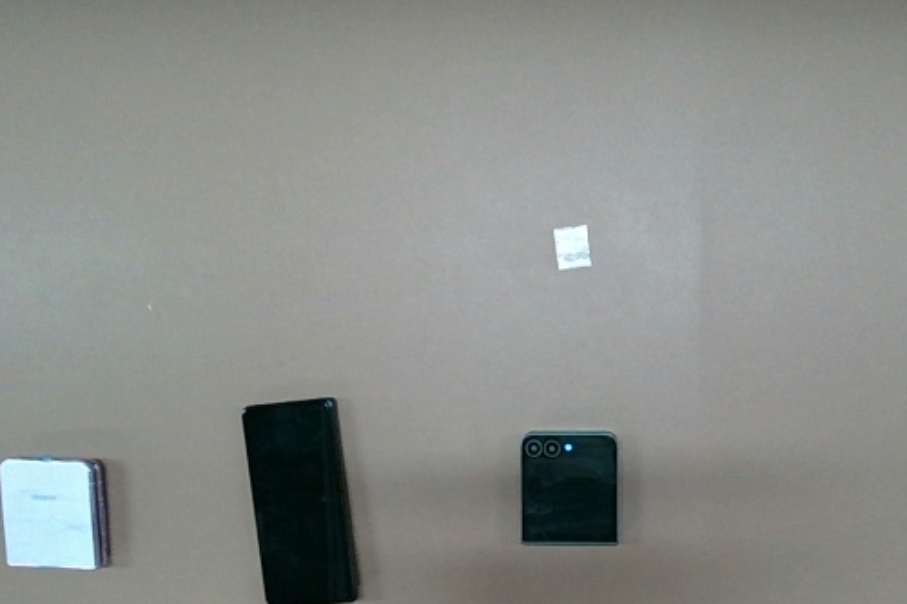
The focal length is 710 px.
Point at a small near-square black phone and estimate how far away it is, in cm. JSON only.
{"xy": [566, 465], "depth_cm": 51.6}
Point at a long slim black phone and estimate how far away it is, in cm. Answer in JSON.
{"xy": [292, 438], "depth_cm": 52.7}
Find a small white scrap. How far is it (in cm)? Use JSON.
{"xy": [570, 242], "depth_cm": 50.7}
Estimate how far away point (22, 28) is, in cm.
51.5
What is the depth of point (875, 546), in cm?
51.7
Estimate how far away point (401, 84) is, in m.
0.502
